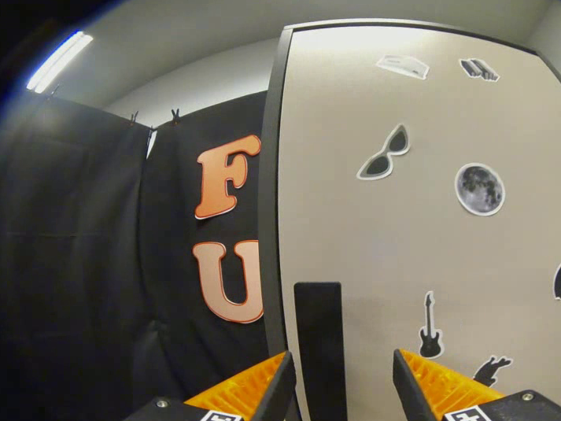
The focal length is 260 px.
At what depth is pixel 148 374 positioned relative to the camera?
74.2cm

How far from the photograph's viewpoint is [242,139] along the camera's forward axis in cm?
94.3

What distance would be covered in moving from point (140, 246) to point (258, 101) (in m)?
0.826

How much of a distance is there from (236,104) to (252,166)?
1.284 feet

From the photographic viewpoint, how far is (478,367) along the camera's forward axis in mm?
118

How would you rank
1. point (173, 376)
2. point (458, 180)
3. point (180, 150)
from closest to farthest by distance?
point (458, 180)
point (173, 376)
point (180, 150)

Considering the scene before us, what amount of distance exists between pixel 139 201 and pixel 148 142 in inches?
14.18

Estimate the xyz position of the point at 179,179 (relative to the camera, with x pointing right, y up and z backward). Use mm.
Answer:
(-431, 157, -1025)

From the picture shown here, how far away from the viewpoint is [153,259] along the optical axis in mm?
964

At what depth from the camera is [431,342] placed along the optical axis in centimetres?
14.0

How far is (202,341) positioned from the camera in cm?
83.9

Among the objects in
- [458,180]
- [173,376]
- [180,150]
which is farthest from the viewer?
[180,150]

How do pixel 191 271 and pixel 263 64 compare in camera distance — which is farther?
pixel 263 64

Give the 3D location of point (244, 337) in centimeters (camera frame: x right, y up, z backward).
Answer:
(-14.7, -48.1, -77.8)

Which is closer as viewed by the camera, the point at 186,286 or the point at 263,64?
the point at 186,286

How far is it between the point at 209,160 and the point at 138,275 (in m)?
0.593

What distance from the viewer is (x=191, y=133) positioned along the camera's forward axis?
1079mm

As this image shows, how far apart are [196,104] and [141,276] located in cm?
96.5

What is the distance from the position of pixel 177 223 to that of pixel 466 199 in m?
0.988

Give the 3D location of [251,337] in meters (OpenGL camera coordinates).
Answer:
(-0.120, -0.479, -0.767)

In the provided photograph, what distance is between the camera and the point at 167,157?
1086mm

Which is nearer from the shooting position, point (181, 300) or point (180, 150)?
point (181, 300)

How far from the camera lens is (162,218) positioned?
1.001 meters
